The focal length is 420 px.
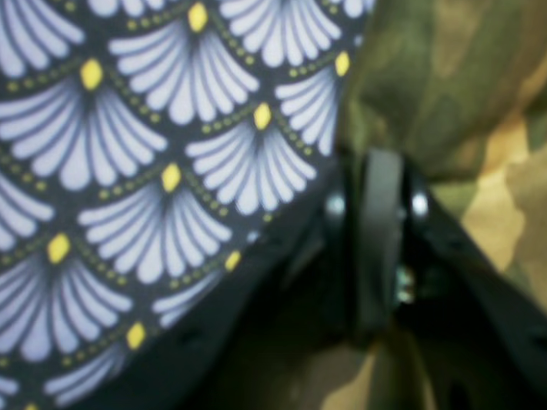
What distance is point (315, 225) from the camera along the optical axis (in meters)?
0.092

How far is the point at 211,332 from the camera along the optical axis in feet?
0.220

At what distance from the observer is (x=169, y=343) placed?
0.218 ft

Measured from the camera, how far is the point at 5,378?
0.339ft

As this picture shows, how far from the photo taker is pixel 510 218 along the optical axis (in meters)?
0.109

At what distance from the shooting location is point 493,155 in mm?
114

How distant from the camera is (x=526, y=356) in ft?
0.177

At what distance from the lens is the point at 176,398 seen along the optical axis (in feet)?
0.187

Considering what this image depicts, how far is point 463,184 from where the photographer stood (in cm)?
11.3

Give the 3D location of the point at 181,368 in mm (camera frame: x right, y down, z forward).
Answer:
(-12, 23, 62)
